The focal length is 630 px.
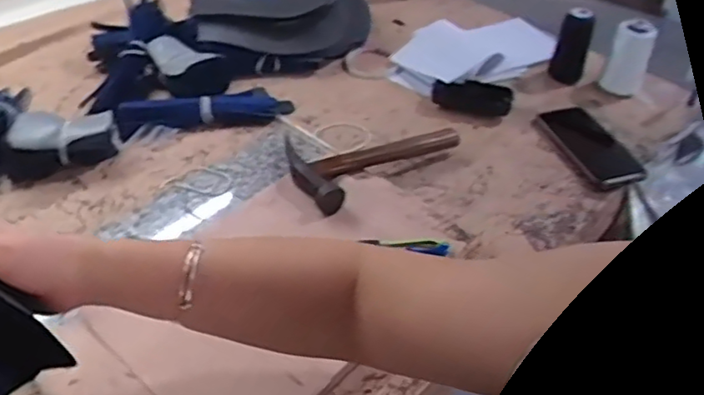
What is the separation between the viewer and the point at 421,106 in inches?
34.99

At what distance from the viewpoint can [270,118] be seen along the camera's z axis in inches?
33.24

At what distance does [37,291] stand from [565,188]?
586 mm

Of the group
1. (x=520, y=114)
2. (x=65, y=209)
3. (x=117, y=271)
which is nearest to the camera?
(x=117, y=271)

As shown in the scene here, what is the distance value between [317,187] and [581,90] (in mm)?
479

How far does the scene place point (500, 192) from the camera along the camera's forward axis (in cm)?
76.1

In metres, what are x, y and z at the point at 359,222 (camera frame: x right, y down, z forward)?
(0.009, 0.027, 0.686)

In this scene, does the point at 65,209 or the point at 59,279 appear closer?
the point at 59,279

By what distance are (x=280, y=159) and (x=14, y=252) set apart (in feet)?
1.29

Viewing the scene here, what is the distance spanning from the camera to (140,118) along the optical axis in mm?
808

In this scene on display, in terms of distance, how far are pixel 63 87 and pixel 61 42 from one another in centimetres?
8.3

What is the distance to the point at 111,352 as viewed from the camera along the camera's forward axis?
54.5cm

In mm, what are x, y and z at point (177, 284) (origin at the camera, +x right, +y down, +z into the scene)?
(-124, 62, 449)

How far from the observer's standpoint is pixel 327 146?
0.80 meters

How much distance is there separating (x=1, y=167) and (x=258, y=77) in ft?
1.15

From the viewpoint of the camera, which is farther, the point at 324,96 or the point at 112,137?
the point at 324,96

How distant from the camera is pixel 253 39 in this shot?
2.938 ft

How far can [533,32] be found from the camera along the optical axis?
1.05m

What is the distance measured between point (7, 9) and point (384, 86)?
0.73 m

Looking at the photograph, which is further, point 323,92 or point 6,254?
point 323,92

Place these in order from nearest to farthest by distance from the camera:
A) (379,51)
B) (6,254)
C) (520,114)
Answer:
(6,254)
(520,114)
(379,51)

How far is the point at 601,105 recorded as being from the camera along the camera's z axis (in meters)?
0.92

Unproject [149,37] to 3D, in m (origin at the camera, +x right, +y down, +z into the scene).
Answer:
(-0.288, -0.229, 0.904)
